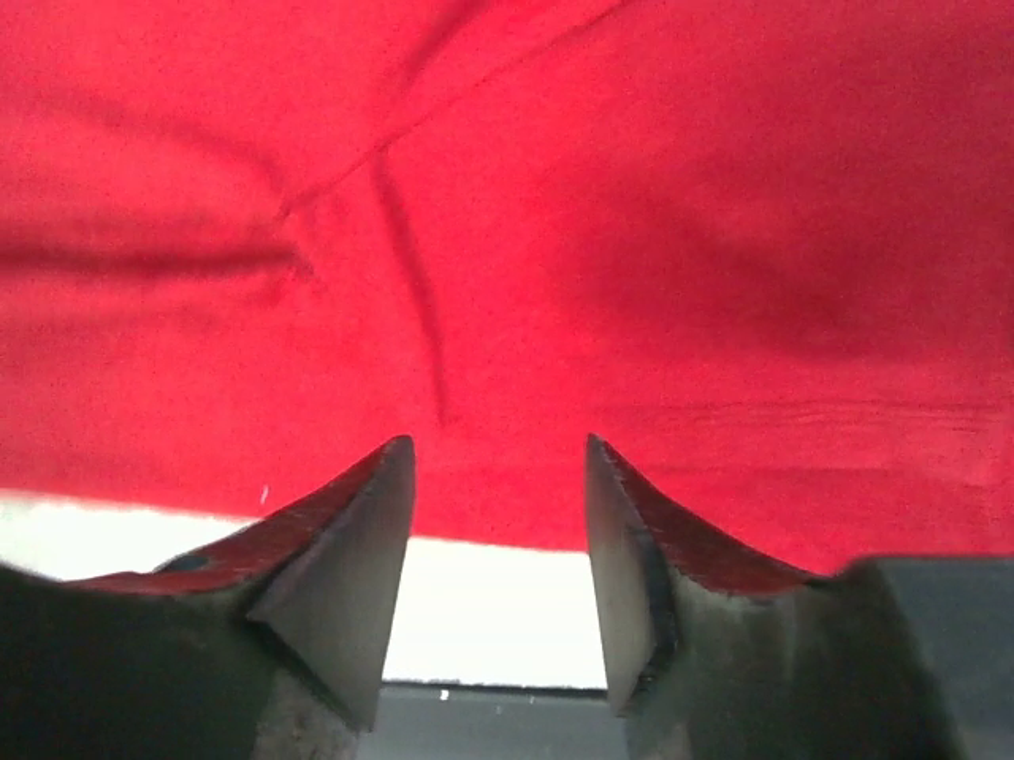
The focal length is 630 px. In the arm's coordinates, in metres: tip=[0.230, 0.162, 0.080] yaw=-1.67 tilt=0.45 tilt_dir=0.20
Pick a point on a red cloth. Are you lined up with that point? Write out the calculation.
Red cloth: at (702, 233)
Where the gripper would land: (533, 349)
Gap right in the picture ≈ 0.050 m
Gap up in the picture ≈ 0.040 m
Picture right, in the arm's axes = (cos(yaw), sin(yaw)) = (cos(-1.67), sin(-1.67)) = (-0.099, -0.995)
Picture up, in the arm's axes = (-sin(yaw), cos(yaw)) = (0.995, -0.099)
Move = gap right × picture right + gap up × picture up = 0.050 × (-0.099, -0.995) + 0.040 × (0.995, -0.099) = (0.035, -0.054) m
Goal = tip + move = (0.230, 0.162) + (0.035, -0.054) = (0.265, 0.108) m
Length of the move = √(0.035² + (-0.054)²) = 0.064 m
Lined up (within 0.02 m)? 0.064 ≥ 0.02, so no
